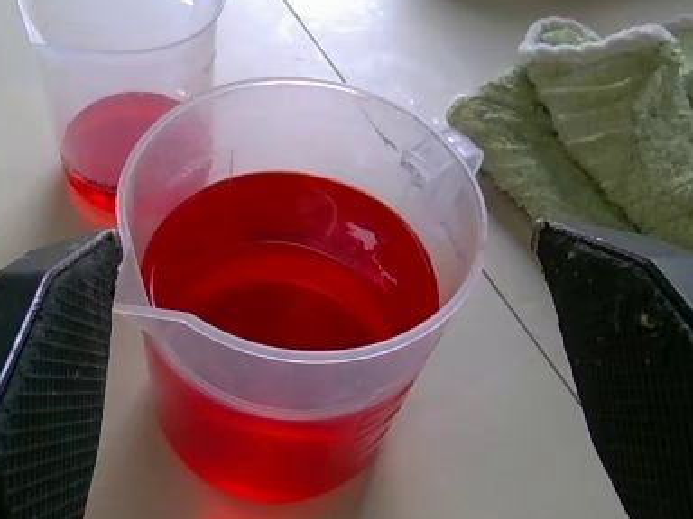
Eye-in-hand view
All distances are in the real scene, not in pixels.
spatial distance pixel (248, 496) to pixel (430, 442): 69 mm
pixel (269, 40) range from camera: 384 mm
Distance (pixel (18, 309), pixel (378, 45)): 354 mm
